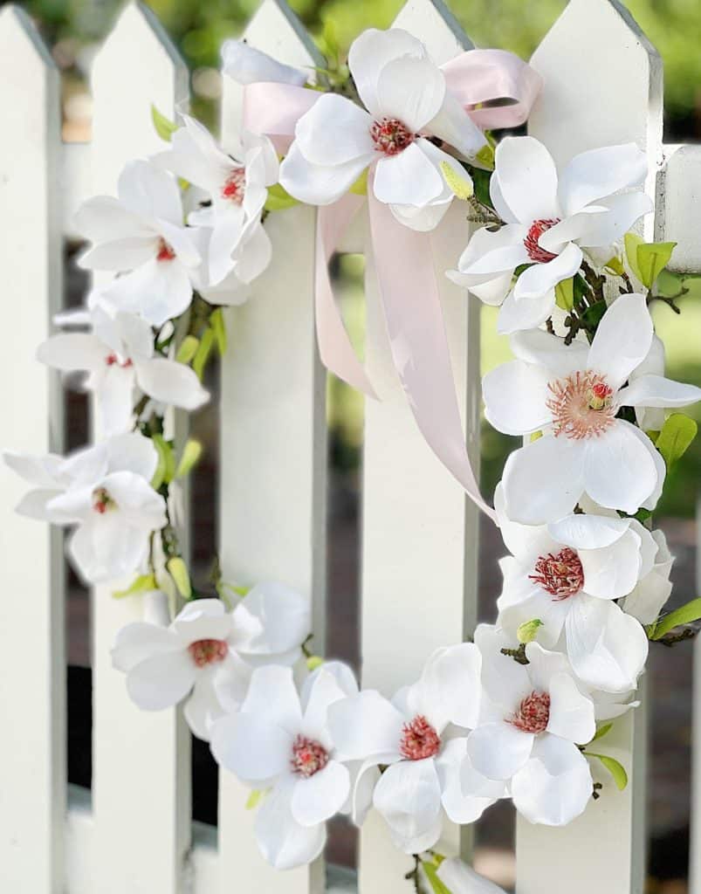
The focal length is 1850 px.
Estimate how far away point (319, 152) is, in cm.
109.1
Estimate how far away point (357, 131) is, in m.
1.099
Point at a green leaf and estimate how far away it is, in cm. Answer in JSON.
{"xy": [676, 437], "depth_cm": 106.6}
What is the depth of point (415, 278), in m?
1.148
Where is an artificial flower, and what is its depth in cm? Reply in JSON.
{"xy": [420, 748], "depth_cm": 115.4}
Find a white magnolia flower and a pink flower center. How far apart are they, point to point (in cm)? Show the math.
White magnolia flower: pixel (383, 134), depth ≈ 110.1 cm
Pink flower center: pixel (581, 405), depth ≈ 104.3 cm
Offset across the image ≈ 19.7 cm
Depth offset = 110.1 − 104.3 = 5.8 cm
Distance = √(offset across the image² + depth offset²) = √(19.7² + 5.8²) = 20.5 cm
